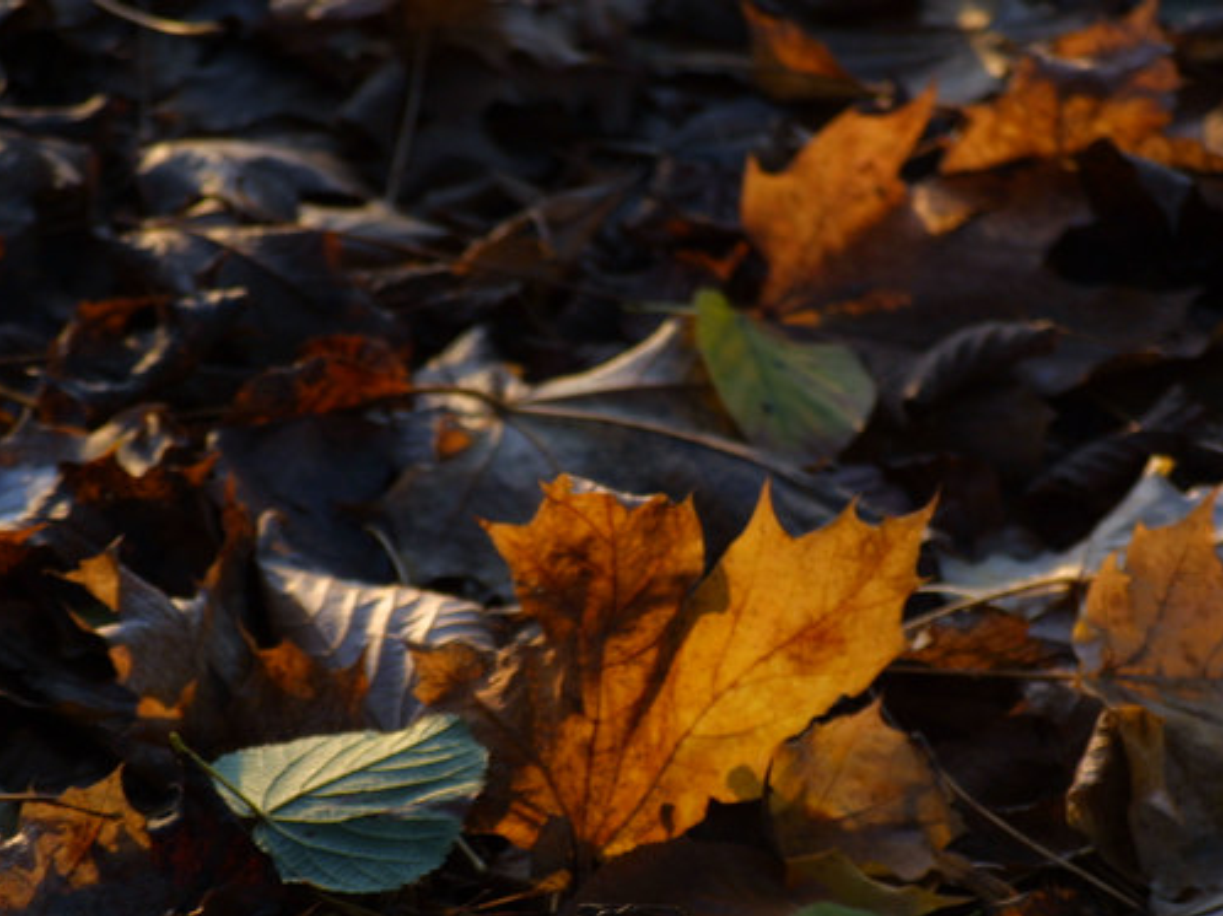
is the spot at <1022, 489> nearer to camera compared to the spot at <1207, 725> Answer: No
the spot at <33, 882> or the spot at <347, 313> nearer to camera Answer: The spot at <33, 882>
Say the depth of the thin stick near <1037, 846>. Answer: 54.4 cm
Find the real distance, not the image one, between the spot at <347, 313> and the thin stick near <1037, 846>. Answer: 29.1 cm
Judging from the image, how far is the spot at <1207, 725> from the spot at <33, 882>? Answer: 27.6 cm
